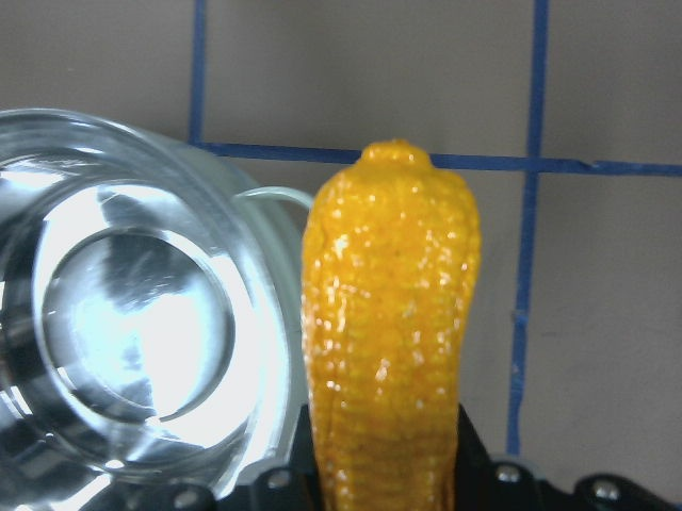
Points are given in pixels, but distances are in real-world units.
line length the spot at pixel x=424, y=130 to the spot at pixel x=530, y=434: 23 cm.
distance camera to the spot at pixel x=611, y=413: 35 cm.
sensor-to-spot at pixel x=424, y=130 distance: 35 cm.
lens-to-spot at pixel x=174, y=399 distance: 32 cm.
the spot at pixel x=601, y=80 distance to camera: 34 cm.
the spot at pixel x=605, y=295 range from camera: 34 cm.
